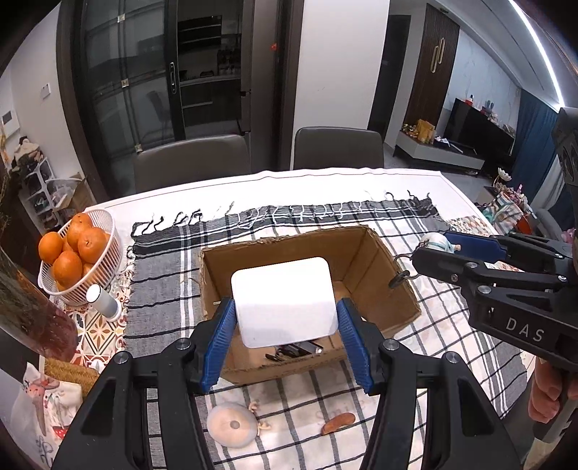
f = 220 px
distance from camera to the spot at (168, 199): 549 mm
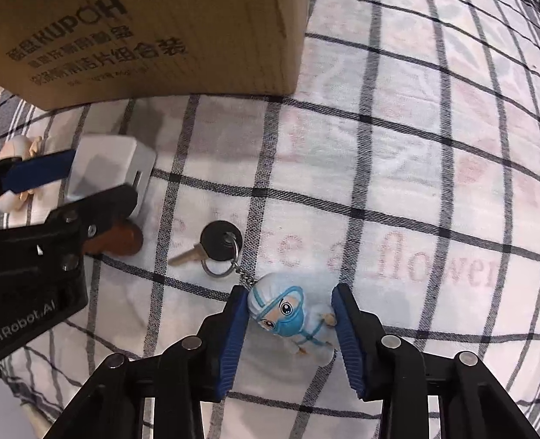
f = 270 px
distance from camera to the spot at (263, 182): 141 mm
